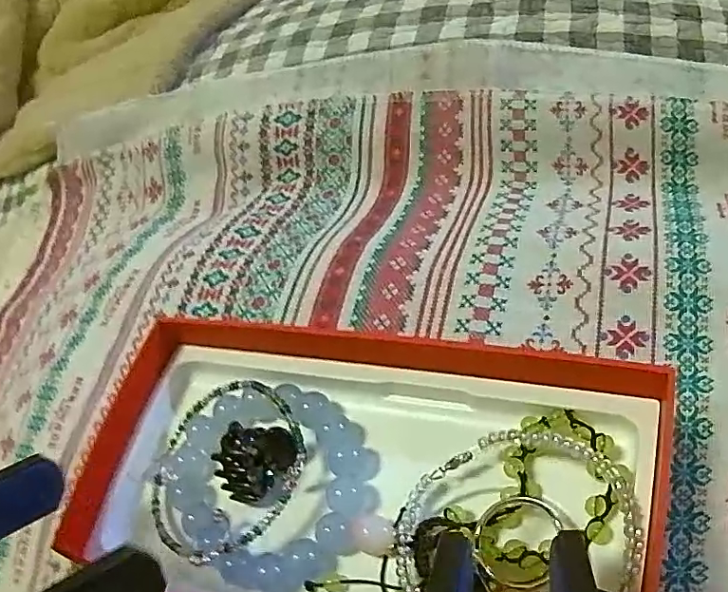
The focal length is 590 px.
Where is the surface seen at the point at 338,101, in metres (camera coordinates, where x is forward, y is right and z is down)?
(0.328, -0.019, -0.113)

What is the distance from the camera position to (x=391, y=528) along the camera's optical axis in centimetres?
14.9

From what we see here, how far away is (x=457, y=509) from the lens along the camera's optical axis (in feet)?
0.48

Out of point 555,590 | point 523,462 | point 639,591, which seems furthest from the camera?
point 523,462

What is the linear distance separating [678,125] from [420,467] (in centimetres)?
21.0

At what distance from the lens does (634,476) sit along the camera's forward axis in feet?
0.44

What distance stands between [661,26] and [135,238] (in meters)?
0.34

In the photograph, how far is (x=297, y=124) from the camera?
335 mm

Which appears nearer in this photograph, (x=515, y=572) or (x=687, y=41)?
(x=515, y=572)

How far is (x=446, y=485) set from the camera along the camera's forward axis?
154 mm

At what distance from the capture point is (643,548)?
0.12 m

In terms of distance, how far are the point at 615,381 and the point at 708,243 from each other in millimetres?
106

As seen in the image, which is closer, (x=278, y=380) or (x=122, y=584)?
(x=122, y=584)

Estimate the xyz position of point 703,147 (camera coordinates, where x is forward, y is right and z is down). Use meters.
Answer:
(0.245, 0.159, -0.079)

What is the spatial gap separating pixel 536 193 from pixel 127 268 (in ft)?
0.76

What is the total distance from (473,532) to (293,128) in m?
0.26

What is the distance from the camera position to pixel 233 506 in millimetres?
168

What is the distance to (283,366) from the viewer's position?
0.19m

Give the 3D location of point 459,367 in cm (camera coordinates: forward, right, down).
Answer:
(16.6, 2.8, 2.0)

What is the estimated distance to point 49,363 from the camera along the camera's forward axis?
0.997 ft

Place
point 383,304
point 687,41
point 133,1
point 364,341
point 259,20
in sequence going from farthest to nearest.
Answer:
point 133,1 > point 259,20 > point 687,41 > point 383,304 > point 364,341

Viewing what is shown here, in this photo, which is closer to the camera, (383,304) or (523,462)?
(523,462)

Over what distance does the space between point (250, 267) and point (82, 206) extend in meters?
0.23
